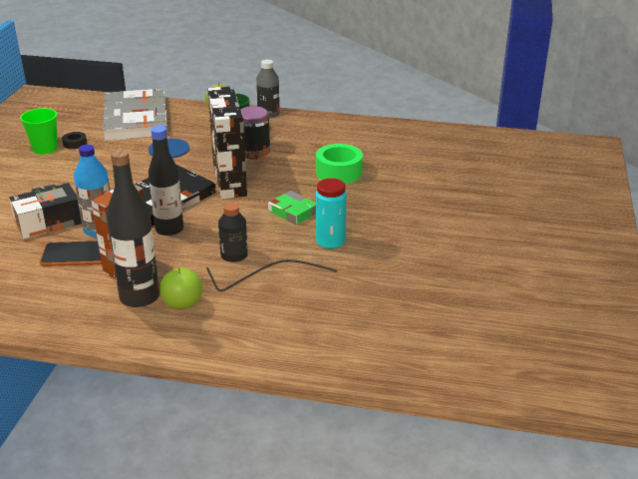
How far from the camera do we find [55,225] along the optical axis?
182.7 cm

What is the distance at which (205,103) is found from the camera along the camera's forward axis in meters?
2.365

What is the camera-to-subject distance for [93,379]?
2.809 m

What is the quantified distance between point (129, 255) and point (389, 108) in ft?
10.263

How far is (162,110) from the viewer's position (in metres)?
2.258

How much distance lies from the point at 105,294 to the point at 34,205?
0.296 metres

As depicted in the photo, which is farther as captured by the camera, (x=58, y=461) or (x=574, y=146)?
(x=58, y=461)

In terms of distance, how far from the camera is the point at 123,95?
233.6 centimetres

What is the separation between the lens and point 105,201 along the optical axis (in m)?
1.616

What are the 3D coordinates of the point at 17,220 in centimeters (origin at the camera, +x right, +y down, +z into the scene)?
(-62.3, -4.0, 180.5)

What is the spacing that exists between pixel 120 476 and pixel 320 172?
3.626ft

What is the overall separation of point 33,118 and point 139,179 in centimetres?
33.8

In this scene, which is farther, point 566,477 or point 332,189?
point 566,477

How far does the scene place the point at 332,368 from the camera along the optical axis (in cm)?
147.7

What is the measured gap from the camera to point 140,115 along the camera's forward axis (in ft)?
7.328

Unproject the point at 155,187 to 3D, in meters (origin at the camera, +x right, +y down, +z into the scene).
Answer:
(-0.330, -0.105, 1.759)

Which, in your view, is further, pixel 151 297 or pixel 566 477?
pixel 566 477
